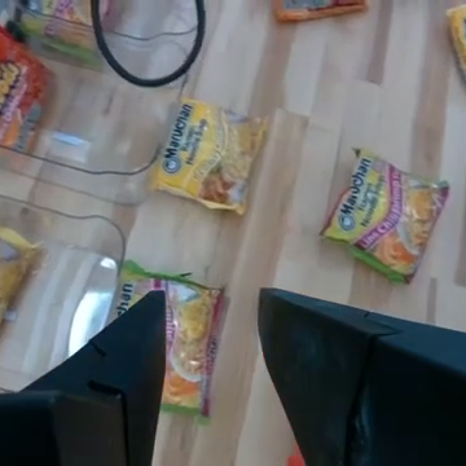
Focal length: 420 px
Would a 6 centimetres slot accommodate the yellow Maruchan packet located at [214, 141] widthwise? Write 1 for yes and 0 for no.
0
